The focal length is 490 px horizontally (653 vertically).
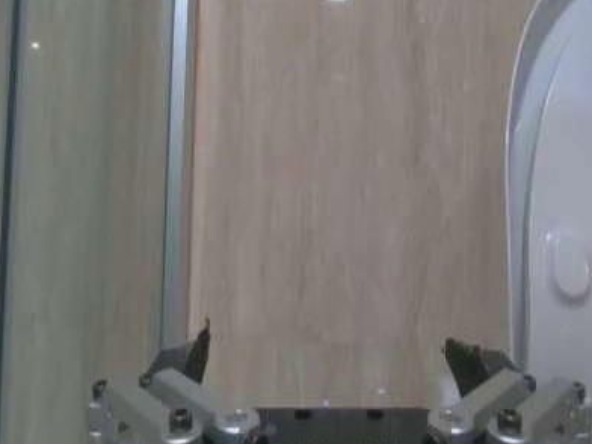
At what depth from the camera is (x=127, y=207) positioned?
63.4cm

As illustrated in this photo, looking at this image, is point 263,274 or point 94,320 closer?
point 94,320

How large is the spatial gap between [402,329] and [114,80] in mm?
469

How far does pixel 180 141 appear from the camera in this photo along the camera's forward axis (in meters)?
0.729

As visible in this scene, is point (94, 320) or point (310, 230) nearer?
point (94, 320)

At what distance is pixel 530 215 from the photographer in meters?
0.396

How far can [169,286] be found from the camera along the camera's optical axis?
72.1 centimetres

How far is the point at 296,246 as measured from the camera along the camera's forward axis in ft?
2.432

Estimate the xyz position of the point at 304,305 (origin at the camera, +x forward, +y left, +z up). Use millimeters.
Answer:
(732, -11, -92)

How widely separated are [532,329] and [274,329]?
42.3 cm

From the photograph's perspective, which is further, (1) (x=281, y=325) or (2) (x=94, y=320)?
(1) (x=281, y=325)

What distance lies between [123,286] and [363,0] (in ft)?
1.574

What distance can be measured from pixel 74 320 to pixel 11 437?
0.370ft

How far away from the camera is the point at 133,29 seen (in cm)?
63.8

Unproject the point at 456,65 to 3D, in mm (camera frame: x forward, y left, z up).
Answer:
(750, -249, 183)

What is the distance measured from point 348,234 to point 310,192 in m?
0.075

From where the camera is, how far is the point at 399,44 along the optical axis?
758 mm

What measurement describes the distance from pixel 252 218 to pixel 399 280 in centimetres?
23.1

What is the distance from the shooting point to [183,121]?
0.732 metres

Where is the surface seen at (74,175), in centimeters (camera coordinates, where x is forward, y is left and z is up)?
(49.4, 22.2, 3.5)

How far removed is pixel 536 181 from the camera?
1.325ft
